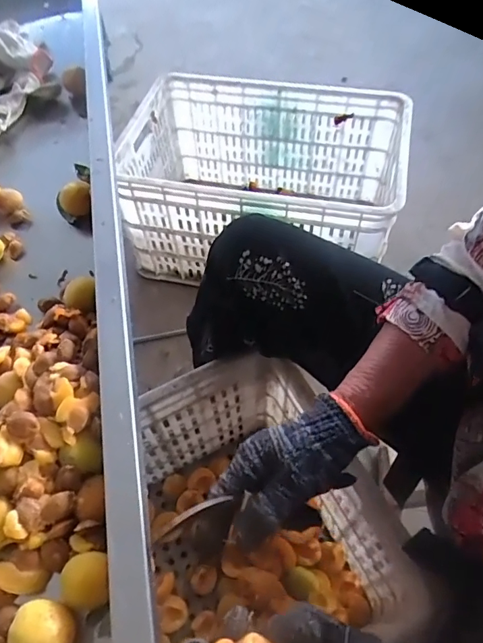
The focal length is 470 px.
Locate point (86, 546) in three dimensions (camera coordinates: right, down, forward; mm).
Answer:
(-115, 167, 345)

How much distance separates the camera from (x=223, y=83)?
0.904 m

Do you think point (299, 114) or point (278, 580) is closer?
point (278, 580)

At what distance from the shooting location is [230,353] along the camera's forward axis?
57.2 cm

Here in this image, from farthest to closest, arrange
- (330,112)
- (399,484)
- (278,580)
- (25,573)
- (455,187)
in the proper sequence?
(455,187) > (330,112) > (278,580) > (399,484) > (25,573)

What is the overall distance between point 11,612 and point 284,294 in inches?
13.13

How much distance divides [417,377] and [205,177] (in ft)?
2.969

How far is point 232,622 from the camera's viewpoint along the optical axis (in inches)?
11.50

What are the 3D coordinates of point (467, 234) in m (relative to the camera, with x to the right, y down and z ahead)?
(0.180, -0.069, 0.373)

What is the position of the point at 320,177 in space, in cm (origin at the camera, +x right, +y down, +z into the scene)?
(17.9, -32.8, 106.4)

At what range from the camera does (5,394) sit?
1.358 ft

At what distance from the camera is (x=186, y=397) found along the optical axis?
59.8 cm

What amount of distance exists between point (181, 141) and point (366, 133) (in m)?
0.408

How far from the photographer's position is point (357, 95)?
34.37 inches

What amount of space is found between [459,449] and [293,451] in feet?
0.485

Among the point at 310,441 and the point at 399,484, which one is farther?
the point at 399,484

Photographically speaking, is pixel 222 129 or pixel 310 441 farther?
pixel 222 129

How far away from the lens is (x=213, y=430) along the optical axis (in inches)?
28.31

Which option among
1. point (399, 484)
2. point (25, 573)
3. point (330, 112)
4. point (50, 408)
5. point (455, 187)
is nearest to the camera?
point (25, 573)

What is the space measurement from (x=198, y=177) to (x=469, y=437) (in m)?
0.938

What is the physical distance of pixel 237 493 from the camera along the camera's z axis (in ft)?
1.147

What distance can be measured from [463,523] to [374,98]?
2.592ft

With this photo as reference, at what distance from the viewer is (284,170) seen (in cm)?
106.9
